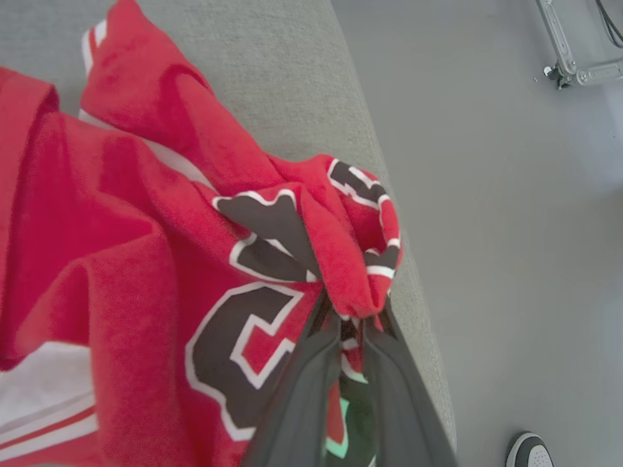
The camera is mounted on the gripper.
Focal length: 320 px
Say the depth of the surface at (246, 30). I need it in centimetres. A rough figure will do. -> 20 centimetres
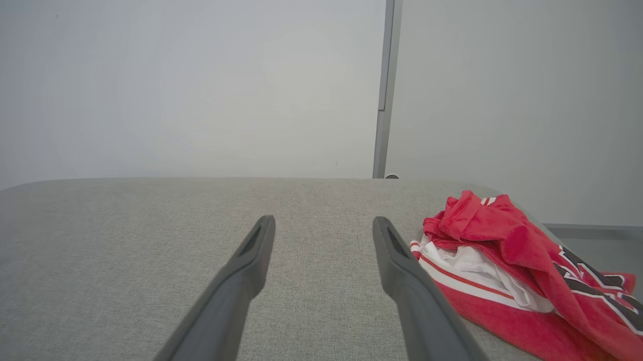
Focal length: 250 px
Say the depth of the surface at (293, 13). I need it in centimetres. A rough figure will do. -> 50 centimetres
